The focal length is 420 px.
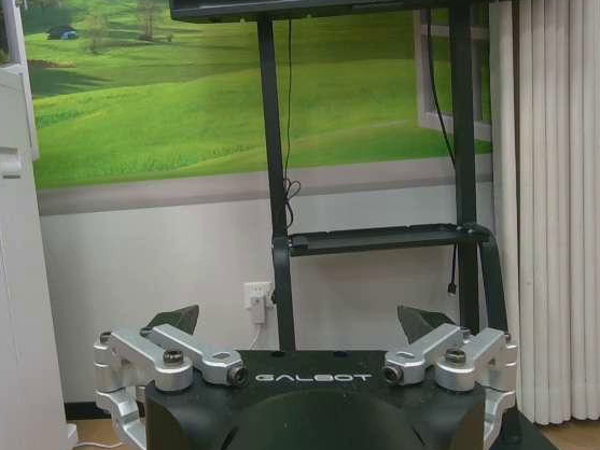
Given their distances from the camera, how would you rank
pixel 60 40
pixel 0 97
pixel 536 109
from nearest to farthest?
pixel 0 97
pixel 536 109
pixel 60 40

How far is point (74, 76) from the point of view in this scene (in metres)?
1.229

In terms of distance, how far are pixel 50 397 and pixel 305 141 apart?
97.5 centimetres

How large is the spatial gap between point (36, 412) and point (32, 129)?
81.3 cm

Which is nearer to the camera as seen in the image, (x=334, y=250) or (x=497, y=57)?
(x=334, y=250)

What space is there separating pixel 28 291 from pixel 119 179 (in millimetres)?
431

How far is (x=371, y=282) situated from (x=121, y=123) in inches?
35.76

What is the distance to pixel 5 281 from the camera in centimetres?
89.3

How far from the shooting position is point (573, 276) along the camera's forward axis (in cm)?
117.0

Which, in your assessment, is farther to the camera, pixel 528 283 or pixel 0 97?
pixel 528 283

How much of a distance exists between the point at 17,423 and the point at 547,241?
137.0 centimetres

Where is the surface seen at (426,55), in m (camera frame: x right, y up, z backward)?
(0.364, 0.494, -1.233)

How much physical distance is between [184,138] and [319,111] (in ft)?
1.355

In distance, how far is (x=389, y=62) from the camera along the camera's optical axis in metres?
1.235

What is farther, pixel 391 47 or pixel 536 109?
pixel 391 47

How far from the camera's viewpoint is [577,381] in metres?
1.201

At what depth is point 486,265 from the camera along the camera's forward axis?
3.493 feet

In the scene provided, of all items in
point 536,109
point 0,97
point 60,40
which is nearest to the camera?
point 0,97

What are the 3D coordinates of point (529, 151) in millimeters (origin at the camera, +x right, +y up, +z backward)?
(598, 194, -1128)

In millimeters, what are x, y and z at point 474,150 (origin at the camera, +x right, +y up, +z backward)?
(464, 201, -1147)

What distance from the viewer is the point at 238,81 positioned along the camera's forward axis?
48.69 inches

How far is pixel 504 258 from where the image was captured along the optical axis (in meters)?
1.186

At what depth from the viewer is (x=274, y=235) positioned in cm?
115.2
